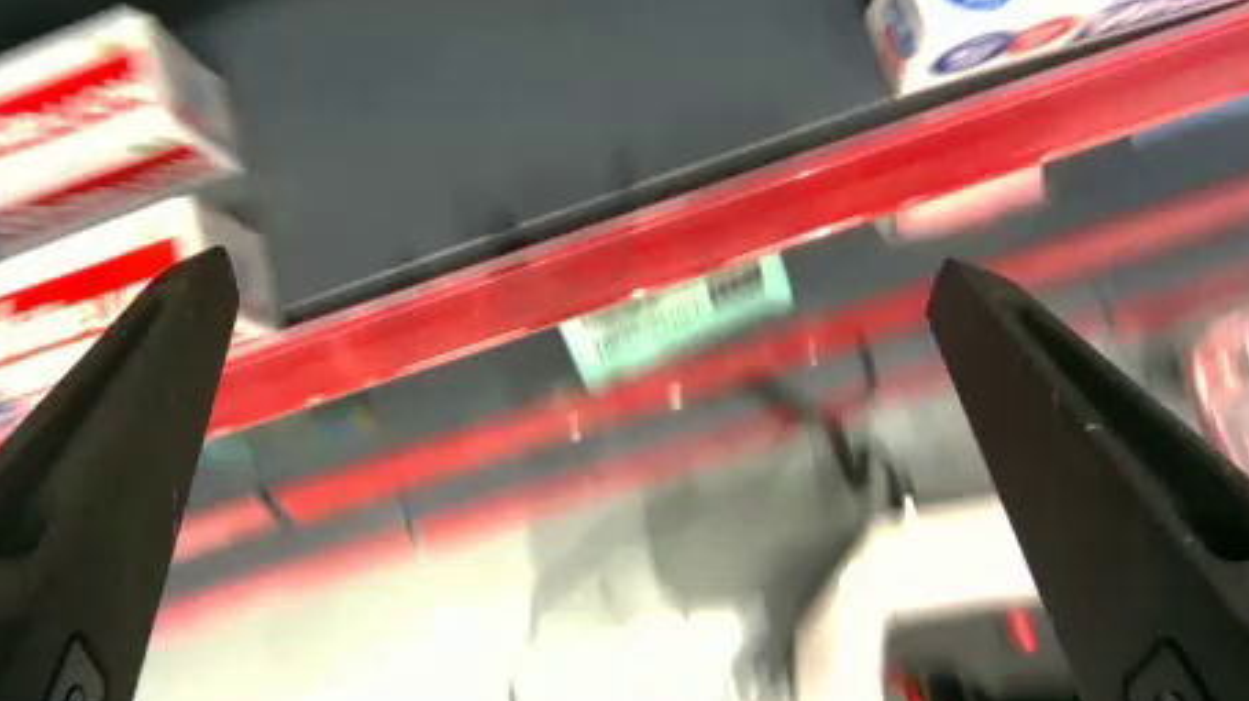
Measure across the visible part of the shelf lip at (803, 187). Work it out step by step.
Actual span ≈ 3.1 cm
Opposite edges: (793, 157), (819, 235)
Span in the image = √((819 - 793)² + (235 - 157)²) = 82 px
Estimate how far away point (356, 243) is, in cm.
33.5
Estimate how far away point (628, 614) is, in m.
1.16
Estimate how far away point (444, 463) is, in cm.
71.8
